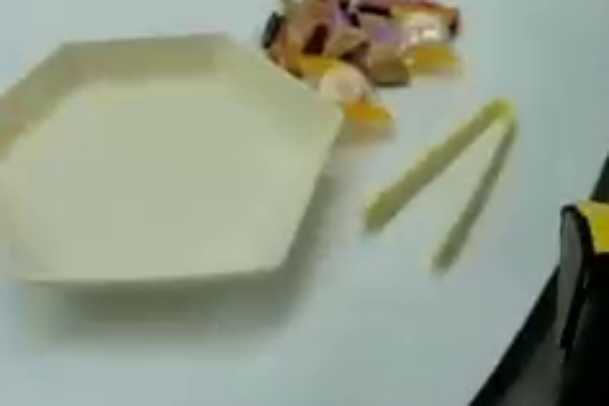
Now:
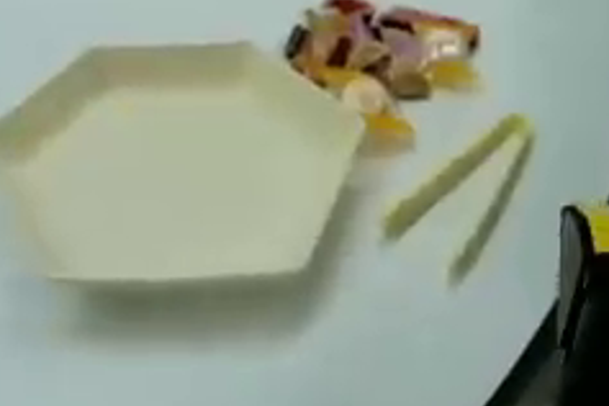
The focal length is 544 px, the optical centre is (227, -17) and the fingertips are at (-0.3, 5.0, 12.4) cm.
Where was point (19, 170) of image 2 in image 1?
out of view
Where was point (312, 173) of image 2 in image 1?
[289, 165]
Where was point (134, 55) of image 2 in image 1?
[107, 49]
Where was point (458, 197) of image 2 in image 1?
[440, 186]
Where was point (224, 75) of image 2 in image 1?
[199, 67]
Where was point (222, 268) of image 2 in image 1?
[200, 265]
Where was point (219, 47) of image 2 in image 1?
[194, 38]
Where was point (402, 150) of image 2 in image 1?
[381, 139]
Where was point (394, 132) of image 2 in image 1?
[372, 121]
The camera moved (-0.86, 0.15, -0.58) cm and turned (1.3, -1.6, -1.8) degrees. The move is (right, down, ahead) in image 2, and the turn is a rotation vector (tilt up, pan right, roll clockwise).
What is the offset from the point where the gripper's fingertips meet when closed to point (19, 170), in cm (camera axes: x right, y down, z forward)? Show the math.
In image 1: out of view, so can't triangulate
Depth ≈ 29.1 cm
Right of the camera ≈ -12.3 cm
Down from the camera ≈ 11.1 cm
From the fingertips = (right, down, depth) − fingertips = (-12.3, 11.1, 29.1) − (-0.3, 5.0, 12.4) = (-12.0, 6.1, 16.7) cm
Between the fingers? no
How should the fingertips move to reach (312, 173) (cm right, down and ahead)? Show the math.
In image 1: (289, 165)
Lens distortion: too large to triangulate
Depth ≈ 30.7 cm
Right of the camera ≈ 5.0 cm
Down from the camera ≈ 11.3 cm
From the fingertips = (right, down, depth) − fingertips = (5.0, 11.3, 30.7) − (-0.3, 5.0, 12.4) = (5.3, 6.3, 18.3) cm
Between the fingers? no
